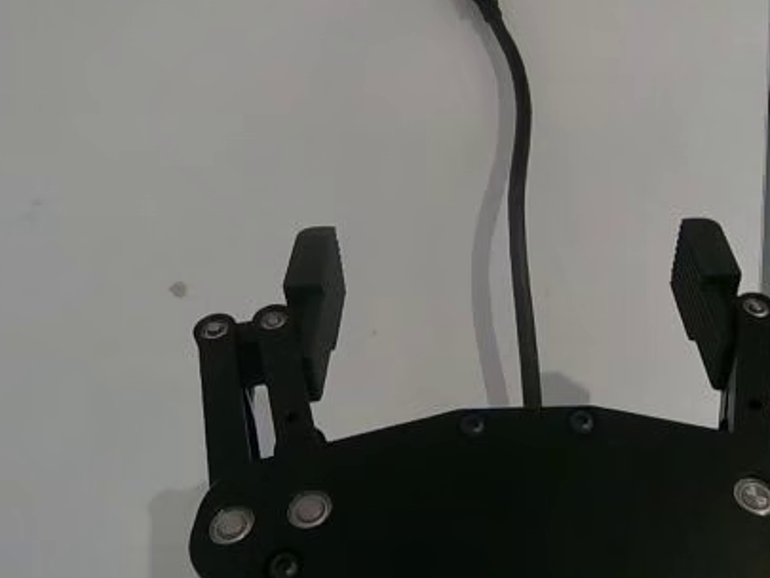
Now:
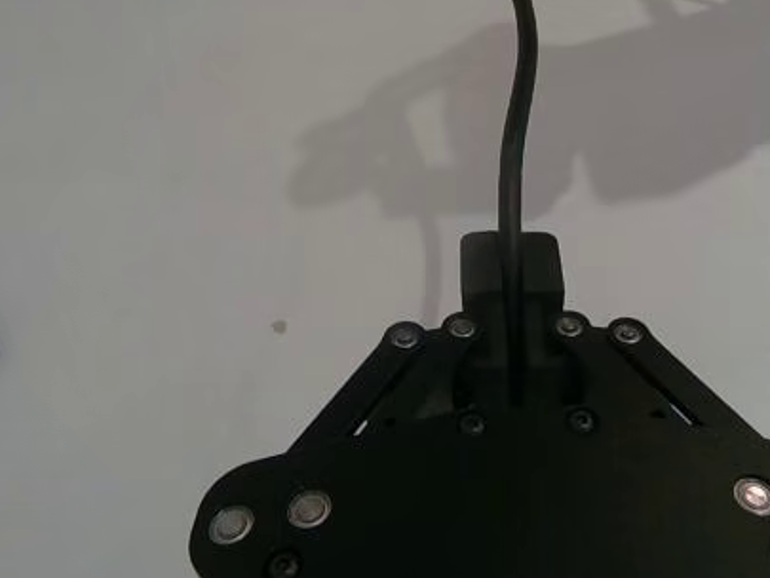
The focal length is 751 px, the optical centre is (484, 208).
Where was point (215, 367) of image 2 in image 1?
[101, 332]
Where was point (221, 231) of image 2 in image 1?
[107, 171]
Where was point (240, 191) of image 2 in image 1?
[129, 124]
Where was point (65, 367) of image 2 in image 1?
out of view
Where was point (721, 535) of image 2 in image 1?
on the gripper
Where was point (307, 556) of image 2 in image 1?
on the gripper
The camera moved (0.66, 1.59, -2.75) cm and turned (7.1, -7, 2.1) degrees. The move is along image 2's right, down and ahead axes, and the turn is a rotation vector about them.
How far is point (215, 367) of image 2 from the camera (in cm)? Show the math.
Match in image 1: (101, 332)
Lens distortion: small
Corrected for the turn = (101, 332) rotated by (-7.1, 7, -2.1) degrees = (208, 433)
Disparity in y = 433 - 367 = 66 px
Pixels from centre = 433 - 208 = 225 px
Depth = (focal length × move down - pixels from centre × move ahead) / disparity = (751 × 1.59 - 225 × (-2.75)) / 66 = (1194.09 - (-618.75)) / 66 = 1812.84 / 66 = 27.5 cm
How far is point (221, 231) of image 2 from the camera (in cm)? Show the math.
Match in image 1: (107, 171)
Lens distortion: small
Corrected for the turn = (107, 171) rotated by (-7.1, 7, -2.1) degrees = (216, 275)
Disparity in y = 275 - 231 = 44 px
Pixels from centre = 275 - 208 = 67 px
Depth = (focal length × move down - pixels from centre × move ahead) / disparity = (751 × 1.59 - 67 × (-2.75)) / 44 = (1194.09 - (-184.25)) / 44 = 1378.34 / 44 = 31.3 cm
